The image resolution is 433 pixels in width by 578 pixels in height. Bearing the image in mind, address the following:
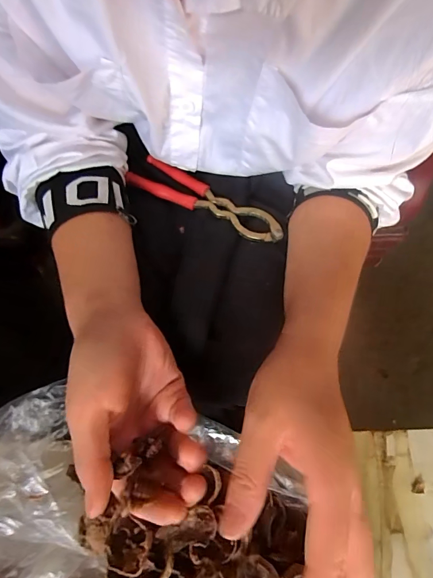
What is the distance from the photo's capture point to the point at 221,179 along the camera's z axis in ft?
1.284

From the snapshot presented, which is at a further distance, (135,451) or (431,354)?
(431,354)

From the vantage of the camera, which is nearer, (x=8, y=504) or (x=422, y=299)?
(x=8, y=504)

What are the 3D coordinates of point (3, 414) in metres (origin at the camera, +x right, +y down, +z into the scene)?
(-0.146, 0.086, 0.268)

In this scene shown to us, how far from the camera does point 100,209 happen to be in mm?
325

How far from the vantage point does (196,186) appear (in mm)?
385

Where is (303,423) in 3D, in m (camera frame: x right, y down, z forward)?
(0.048, 0.073, 0.209)

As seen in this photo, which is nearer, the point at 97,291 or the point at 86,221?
the point at 97,291

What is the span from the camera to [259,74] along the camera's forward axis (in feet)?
0.881

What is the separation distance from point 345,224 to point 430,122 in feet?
0.309

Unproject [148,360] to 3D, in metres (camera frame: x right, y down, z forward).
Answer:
(-0.048, 0.051, 0.275)

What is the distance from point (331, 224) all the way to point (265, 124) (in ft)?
0.323

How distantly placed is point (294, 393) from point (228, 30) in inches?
9.19

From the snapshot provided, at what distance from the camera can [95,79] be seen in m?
0.255

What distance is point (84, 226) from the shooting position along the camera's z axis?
0.310 metres

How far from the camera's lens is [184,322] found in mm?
310

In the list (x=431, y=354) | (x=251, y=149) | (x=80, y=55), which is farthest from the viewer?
(x=431, y=354)

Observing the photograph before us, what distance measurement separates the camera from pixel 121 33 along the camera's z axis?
23.2 centimetres

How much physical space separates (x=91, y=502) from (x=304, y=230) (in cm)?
24.8

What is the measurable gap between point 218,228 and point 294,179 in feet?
0.284

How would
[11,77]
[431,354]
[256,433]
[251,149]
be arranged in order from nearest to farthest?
[256,433] < [11,77] < [251,149] < [431,354]

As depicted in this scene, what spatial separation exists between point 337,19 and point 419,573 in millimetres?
398

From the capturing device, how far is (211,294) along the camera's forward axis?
1.057 feet
